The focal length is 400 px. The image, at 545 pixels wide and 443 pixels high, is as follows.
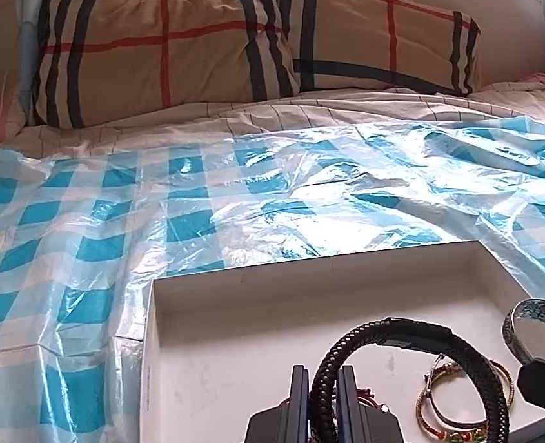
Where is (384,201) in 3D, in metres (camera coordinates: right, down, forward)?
(0.138, -0.026, 0.484)

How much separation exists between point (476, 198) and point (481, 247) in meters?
0.156

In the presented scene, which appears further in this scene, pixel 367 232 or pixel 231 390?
pixel 367 232

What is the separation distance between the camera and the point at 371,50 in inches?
36.57

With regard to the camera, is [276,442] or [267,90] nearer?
[276,442]

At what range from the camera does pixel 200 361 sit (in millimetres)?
271

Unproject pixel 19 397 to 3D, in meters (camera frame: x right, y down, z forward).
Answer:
(-0.189, 0.117, 0.225)

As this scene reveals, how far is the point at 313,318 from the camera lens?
0.992ft

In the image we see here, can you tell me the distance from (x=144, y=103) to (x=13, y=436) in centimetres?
76.9

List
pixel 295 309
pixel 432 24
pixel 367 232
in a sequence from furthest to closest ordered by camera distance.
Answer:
pixel 432 24
pixel 367 232
pixel 295 309

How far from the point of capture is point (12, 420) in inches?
8.23

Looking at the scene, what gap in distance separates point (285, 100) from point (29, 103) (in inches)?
24.52

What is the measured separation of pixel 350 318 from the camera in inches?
11.93

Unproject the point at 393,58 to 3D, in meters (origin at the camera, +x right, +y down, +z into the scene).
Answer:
(0.297, -0.430, 0.937)

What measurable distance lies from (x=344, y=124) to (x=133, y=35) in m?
0.519

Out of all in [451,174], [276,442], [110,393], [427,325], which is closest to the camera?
[276,442]

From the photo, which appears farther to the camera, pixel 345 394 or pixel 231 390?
pixel 231 390

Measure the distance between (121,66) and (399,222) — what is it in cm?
70.8

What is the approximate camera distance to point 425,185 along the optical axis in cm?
51.0

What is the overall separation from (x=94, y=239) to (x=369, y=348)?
347 mm

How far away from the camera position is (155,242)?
0.422m

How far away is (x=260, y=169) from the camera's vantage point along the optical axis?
0.612 m

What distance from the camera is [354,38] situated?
3.026 ft
